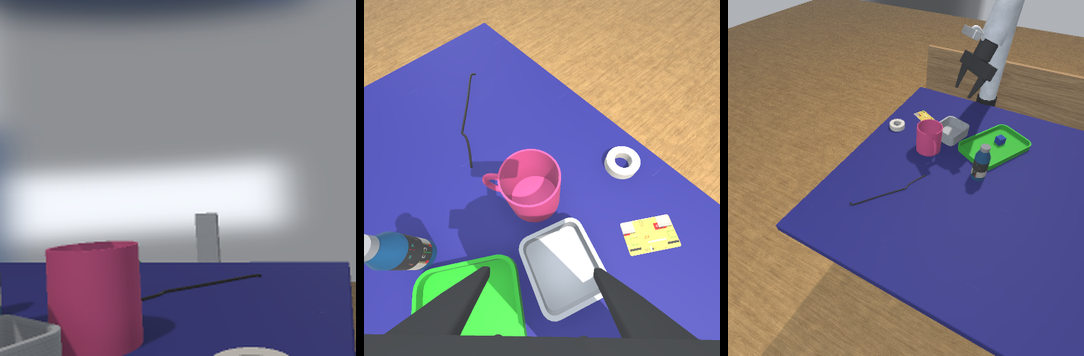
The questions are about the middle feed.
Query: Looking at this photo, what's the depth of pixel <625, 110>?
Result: 58.8 inches.
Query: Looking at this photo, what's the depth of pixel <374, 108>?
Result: 19.6 inches.
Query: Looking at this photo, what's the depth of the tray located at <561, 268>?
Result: 13.0 inches.
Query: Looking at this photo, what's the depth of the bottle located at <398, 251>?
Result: 10.5 inches.
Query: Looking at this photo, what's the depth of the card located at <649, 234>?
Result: 13.6 inches.
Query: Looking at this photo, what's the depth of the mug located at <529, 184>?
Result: 15.4 inches.
